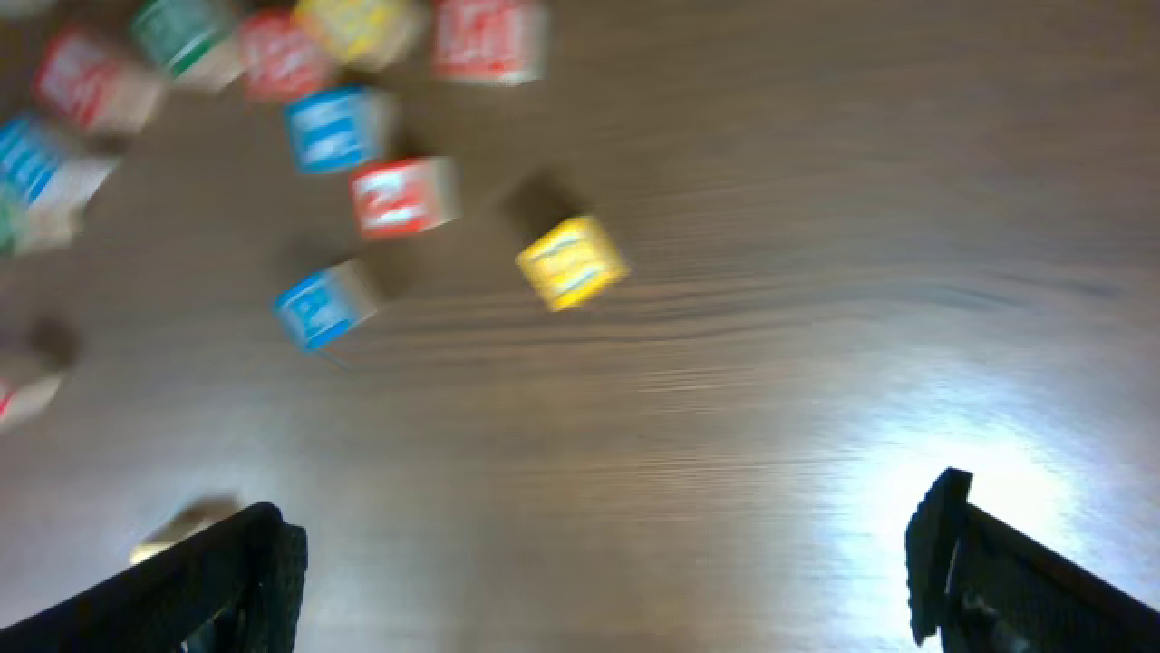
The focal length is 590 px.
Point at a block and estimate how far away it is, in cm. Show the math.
Location: (570, 263)
Opposite edges: (549, 230), (592, 296)
Size in the image = √((592 - 549)² + (296 - 230)²) = 79 px
True size ≈ 3.4 cm
Distance from the camera = focal length · true size / size in the image = 590 · 3.4 / 79 = 25.4 cm
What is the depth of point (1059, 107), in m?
0.239
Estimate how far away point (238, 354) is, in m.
0.333
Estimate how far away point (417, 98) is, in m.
0.277
